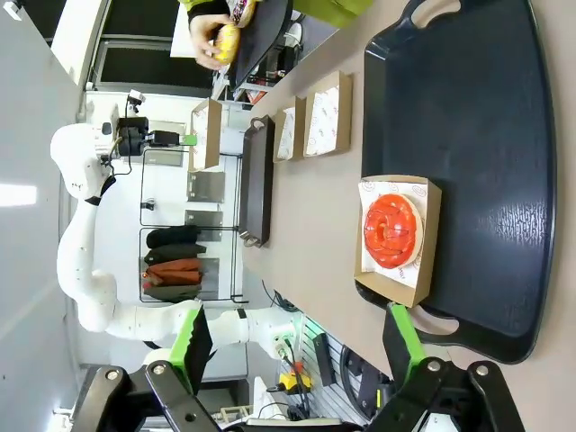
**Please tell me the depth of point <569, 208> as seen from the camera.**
20.3 cm

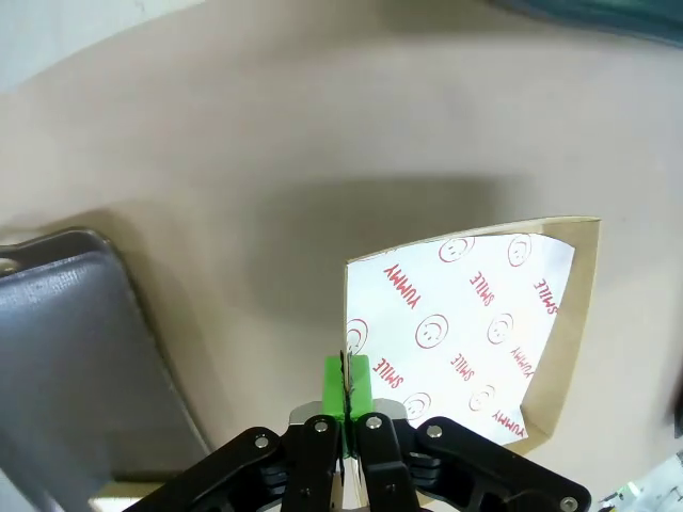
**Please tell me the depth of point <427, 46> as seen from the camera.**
18.2 cm

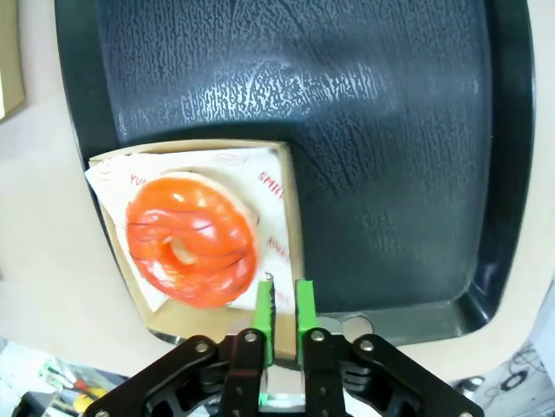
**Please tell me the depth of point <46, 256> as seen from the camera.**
26.5 cm

